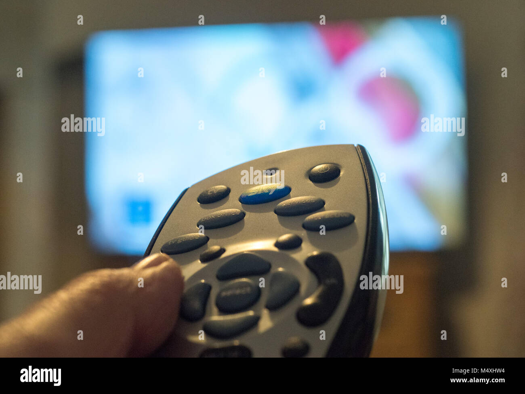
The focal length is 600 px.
(1) narrower than 0.11 m, the television remote control located at [278, 255]?
Solution: yes
(2) distance camera the television remote control located at [278, 255]
Use meters.
Solution: 0.148 m
